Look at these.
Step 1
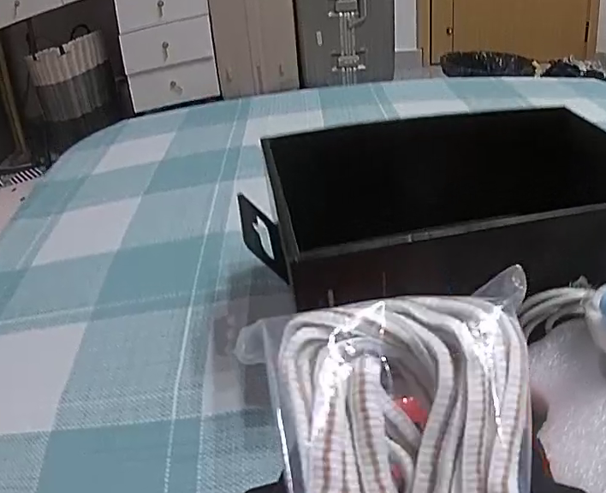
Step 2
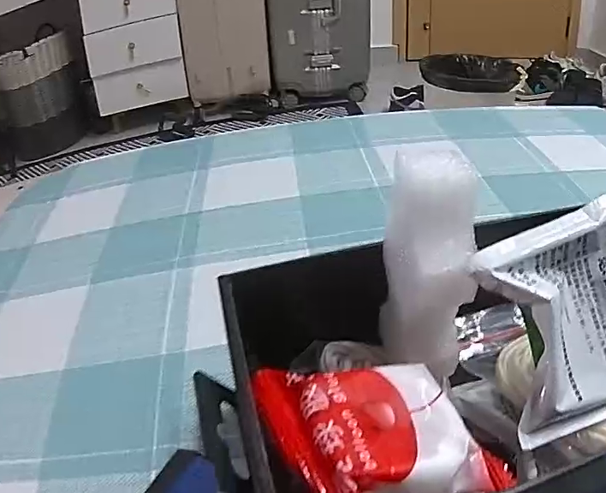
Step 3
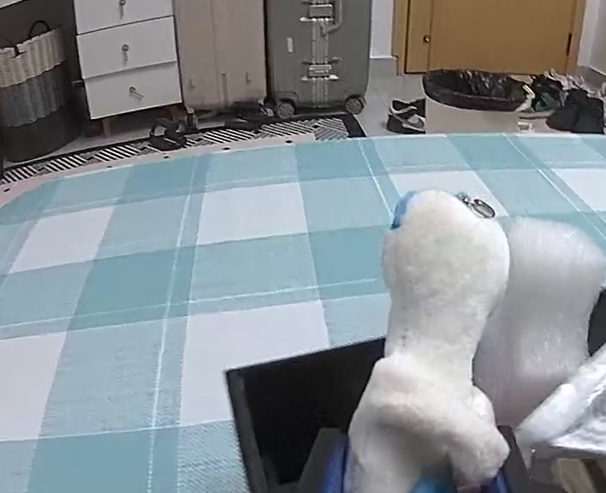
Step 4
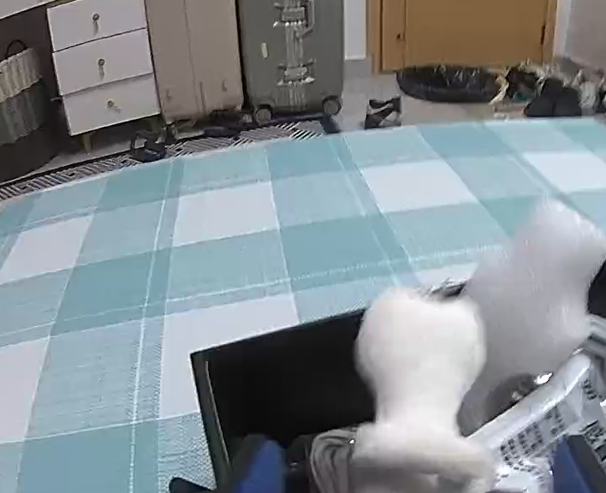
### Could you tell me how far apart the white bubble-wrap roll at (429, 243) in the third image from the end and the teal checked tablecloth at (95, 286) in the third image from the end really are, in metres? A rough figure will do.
0.25 metres

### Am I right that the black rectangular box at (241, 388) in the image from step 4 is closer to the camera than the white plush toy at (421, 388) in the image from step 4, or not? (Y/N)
N

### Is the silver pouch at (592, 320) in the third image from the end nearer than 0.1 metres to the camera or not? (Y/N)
N

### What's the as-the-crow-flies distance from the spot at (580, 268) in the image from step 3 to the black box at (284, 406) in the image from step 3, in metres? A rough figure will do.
0.10 metres

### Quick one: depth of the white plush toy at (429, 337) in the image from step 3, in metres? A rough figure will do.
0.11 metres

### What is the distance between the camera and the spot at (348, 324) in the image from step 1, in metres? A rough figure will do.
0.11 metres

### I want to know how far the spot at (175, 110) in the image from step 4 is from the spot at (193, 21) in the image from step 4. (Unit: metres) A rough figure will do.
0.32 metres

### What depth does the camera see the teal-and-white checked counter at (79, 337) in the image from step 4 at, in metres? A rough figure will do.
0.29 metres

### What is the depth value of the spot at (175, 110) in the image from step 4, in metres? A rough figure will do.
1.77 metres

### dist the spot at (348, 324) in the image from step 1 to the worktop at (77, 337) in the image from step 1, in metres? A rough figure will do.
0.21 metres

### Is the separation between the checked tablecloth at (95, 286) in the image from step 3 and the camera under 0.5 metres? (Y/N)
Y

